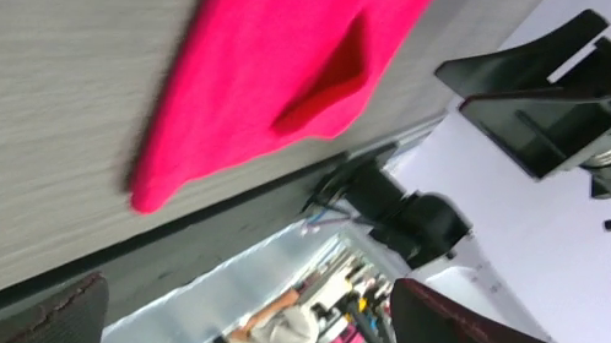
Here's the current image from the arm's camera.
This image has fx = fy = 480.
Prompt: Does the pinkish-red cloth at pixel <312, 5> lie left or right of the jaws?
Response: right

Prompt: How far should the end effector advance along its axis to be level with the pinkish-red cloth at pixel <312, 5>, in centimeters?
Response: 13.7 centimeters

